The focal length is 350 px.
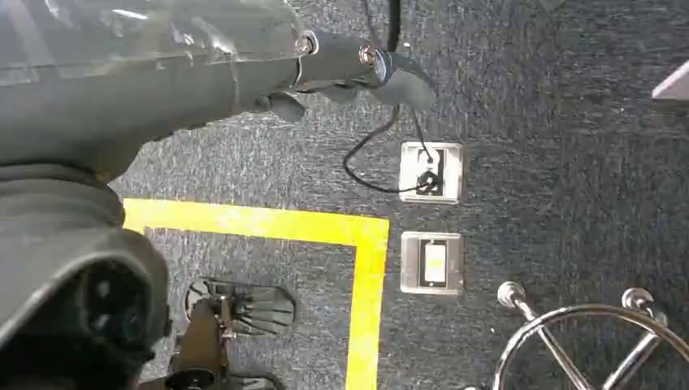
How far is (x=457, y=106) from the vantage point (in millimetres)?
685

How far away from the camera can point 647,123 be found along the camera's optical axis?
2.086ft

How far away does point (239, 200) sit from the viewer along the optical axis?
29.51 inches

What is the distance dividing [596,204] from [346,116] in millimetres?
505

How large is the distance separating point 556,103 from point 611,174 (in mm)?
165

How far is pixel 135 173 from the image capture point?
0.786 metres

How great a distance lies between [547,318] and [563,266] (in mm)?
147

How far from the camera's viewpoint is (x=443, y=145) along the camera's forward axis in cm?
68.6

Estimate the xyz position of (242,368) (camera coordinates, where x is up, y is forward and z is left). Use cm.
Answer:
(-35.7, 74.0, 23.5)

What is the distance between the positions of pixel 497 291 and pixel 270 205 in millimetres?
486

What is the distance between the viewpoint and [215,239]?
0.756m

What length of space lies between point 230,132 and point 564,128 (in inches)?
26.47

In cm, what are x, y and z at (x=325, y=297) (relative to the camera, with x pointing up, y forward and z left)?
(-19.9, 71.8, 5.7)

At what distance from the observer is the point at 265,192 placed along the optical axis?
74.1 cm

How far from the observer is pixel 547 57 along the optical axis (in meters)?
0.664

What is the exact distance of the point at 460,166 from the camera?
0.682 meters

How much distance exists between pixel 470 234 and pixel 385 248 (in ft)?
0.552

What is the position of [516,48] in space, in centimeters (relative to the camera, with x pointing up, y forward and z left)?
(29.5, 67.2, -31.6)
